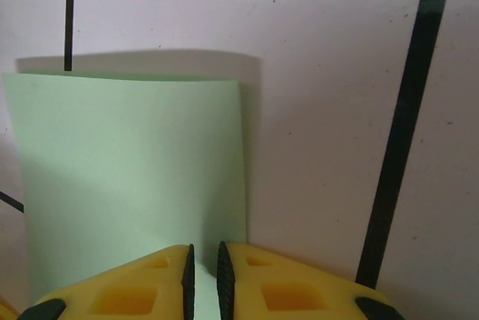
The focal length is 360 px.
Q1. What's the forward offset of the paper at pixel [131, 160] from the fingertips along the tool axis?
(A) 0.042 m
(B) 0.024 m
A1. (B) 0.024 m

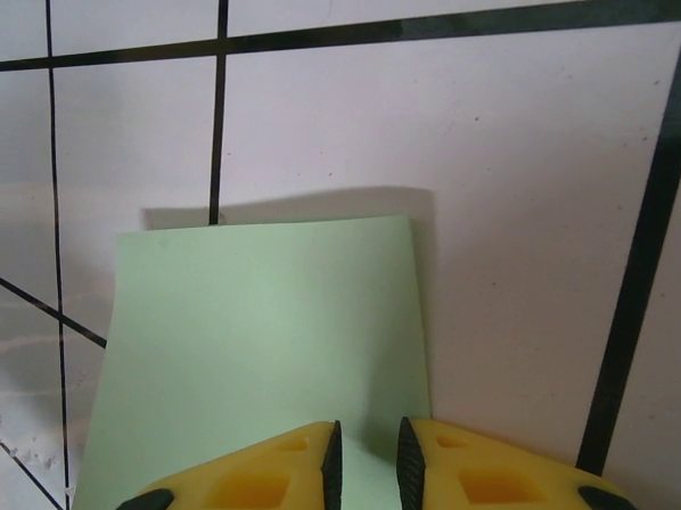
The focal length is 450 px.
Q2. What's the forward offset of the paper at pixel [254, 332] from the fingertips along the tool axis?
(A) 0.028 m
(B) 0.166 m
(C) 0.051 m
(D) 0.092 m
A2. (A) 0.028 m

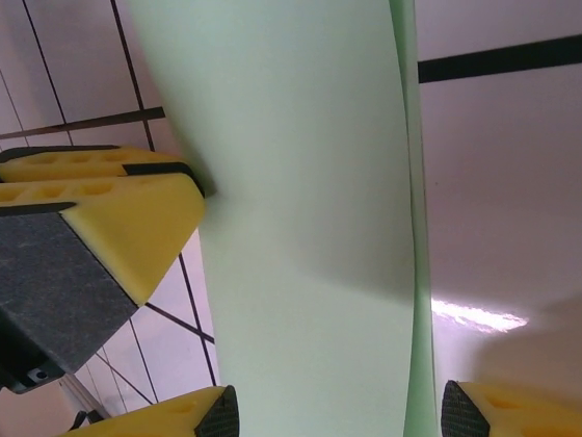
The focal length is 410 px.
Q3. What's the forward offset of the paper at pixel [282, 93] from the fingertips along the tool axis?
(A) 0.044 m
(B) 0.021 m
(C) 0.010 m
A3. (A) 0.044 m

